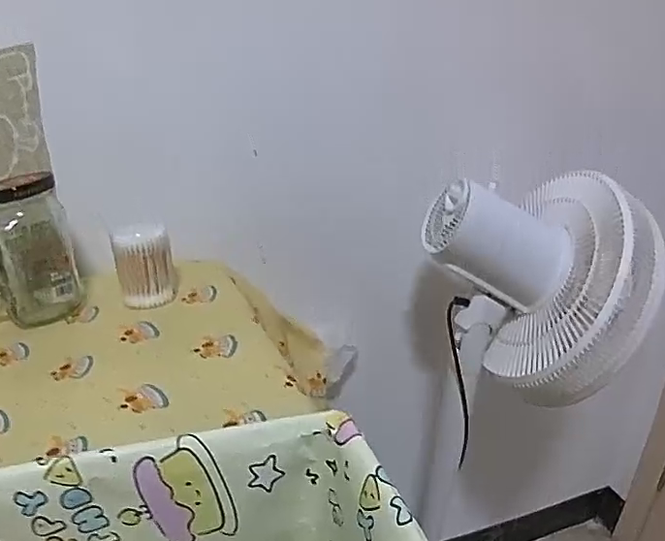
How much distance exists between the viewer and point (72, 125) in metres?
0.600

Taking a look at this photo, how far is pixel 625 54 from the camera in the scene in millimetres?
836

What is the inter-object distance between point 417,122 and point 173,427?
0.528 meters

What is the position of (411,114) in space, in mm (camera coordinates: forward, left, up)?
(746, -105, 201)

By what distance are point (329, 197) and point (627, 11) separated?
1.971 feet

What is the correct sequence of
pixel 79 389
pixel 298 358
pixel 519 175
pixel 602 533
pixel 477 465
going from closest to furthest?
pixel 79 389 < pixel 298 358 < pixel 519 175 < pixel 477 465 < pixel 602 533

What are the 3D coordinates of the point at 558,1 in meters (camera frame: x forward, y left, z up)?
(0.769, -0.339, 0.407)

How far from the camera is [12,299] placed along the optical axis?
20.40 inches

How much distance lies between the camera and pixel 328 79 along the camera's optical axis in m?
0.693

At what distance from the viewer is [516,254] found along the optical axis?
25.02 inches

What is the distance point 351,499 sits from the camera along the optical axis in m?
0.193

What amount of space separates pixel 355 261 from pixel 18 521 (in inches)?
24.82

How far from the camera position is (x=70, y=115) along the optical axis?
23.45 inches

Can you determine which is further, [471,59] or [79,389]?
[471,59]

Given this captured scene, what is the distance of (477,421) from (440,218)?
0.448 m

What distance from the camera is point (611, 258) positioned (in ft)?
1.943

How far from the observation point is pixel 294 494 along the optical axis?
8.48 inches

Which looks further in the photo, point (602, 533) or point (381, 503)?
point (602, 533)

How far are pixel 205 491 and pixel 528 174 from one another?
75.4cm

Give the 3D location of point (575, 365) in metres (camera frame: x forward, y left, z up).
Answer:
(0.592, -0.259, -0.085)

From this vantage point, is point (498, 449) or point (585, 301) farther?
point (498, 449)

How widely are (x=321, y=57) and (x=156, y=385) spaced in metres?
0.445

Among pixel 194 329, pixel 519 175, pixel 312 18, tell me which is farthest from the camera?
pixel 519 175
